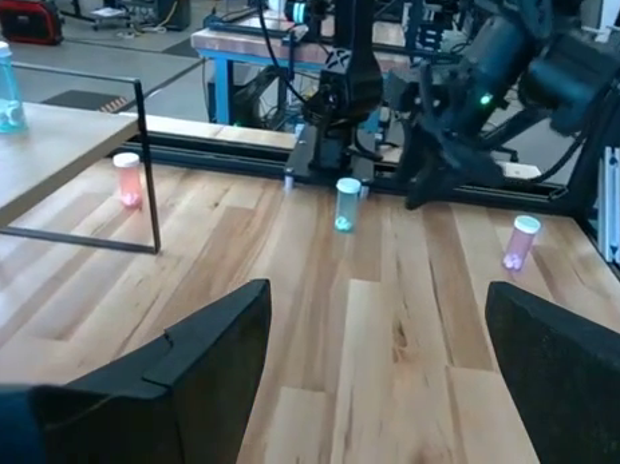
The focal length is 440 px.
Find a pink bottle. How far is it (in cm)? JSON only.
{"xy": [528, 225], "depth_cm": 47.6}
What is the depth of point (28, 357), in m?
0.33
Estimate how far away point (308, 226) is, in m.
0.53
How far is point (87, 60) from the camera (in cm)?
386.6
